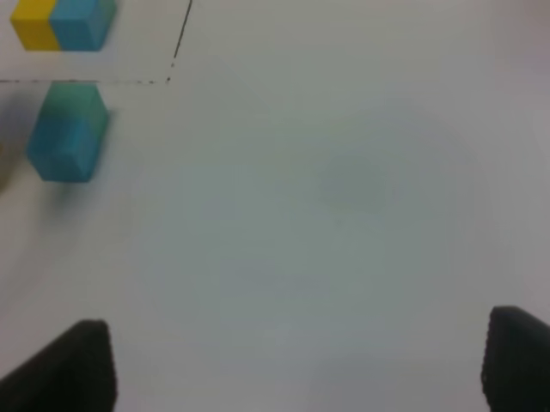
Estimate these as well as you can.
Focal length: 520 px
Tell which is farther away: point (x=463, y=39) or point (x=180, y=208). Comparing how far point (x=463, y=39) and point (x=180, y=208) are from the camera, the farther is point (x=463, y=39).
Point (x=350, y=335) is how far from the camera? Point (x=350, y=335) has a depth from the camera of 35.6 centimeters.
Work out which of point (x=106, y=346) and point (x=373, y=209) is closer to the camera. Comparing how far point (x=106, y=346) and point (x=373, y=209) are from the camera, the nearer is point (x=106, y=346).
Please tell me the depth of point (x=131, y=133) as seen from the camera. The camera sees point (x=131, y=133) at a depth of 47.0 centimeters.
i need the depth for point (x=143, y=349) Along the camera's viewing axis, point (x=143, y=349) is 35.3 centimeters out.
